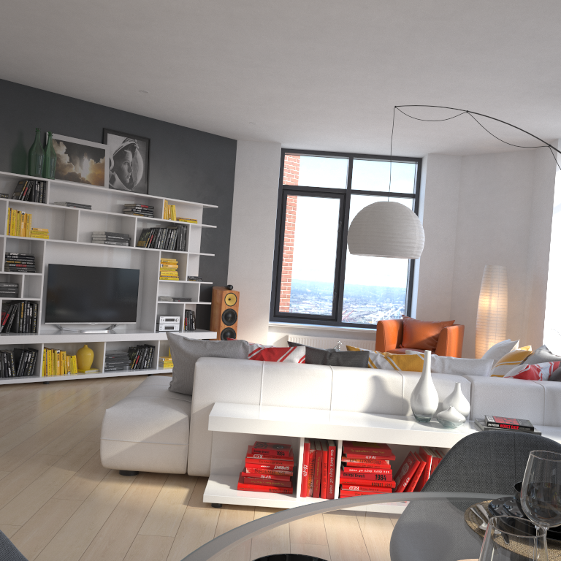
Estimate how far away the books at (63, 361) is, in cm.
671.3
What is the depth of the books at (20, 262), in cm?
646.0
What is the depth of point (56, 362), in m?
6.647
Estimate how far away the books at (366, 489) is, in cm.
356.2
